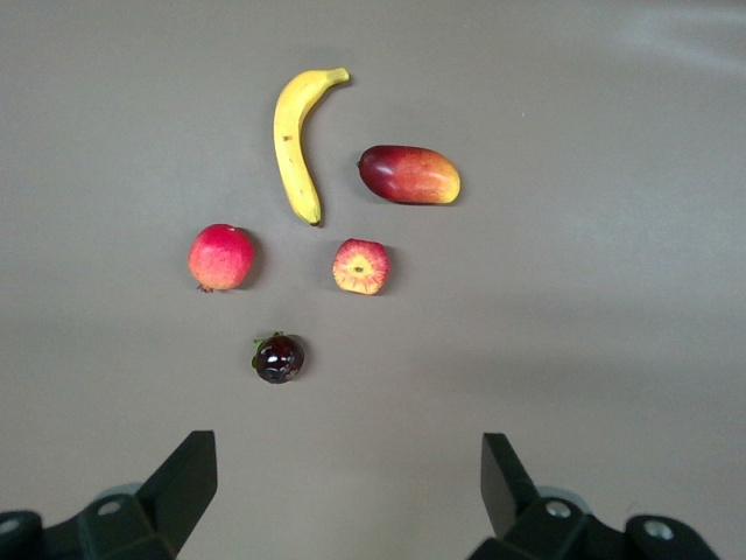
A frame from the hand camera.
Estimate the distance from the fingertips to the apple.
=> about 36.4 cm
